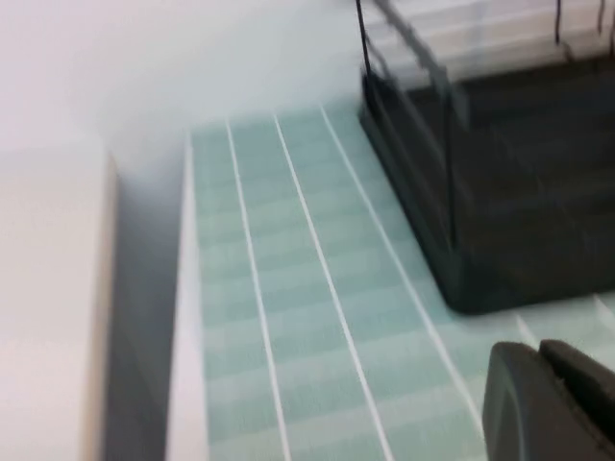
What's the depth of pixel (585,169) in this frame? Answer in cm. Answer in JSON.
Answer: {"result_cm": 44.5}
how far away is the tiled table located at (307,289) from the camera in this shot
Answer in cm. Answer in JSON.
Answer: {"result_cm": 38.6}
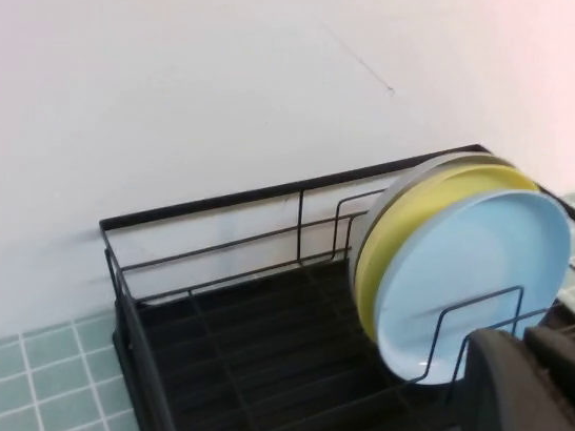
What's the depth of pixel (80,269) in this frame? Answer in cm. Answer in JSON.
Answer: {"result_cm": 60.5}
how far away is the rack located at (240,352) from the camera in this shot
Answer in cm. Answer in JSON.
Answer: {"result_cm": 59.6}
